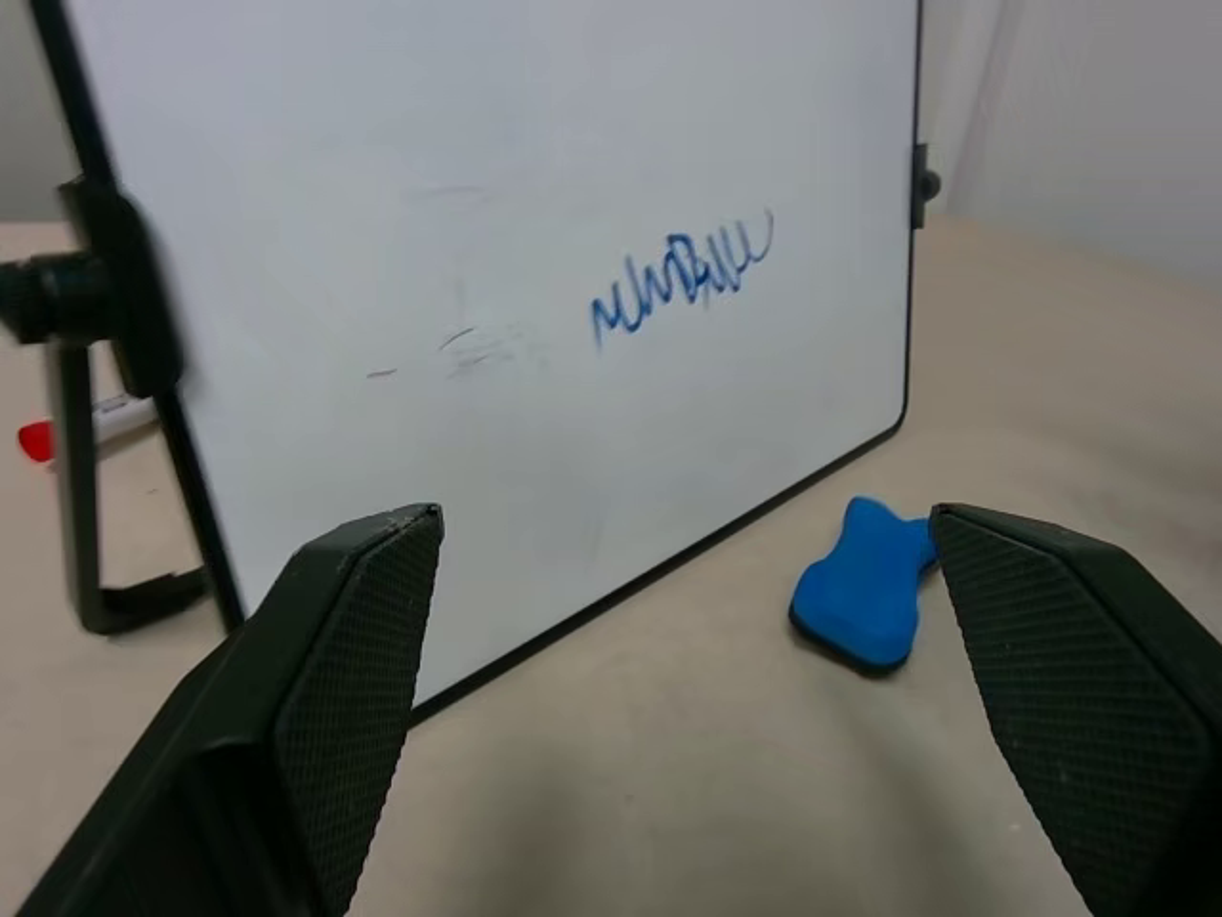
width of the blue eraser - 29 millimetres.
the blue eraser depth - 206 millimetres.
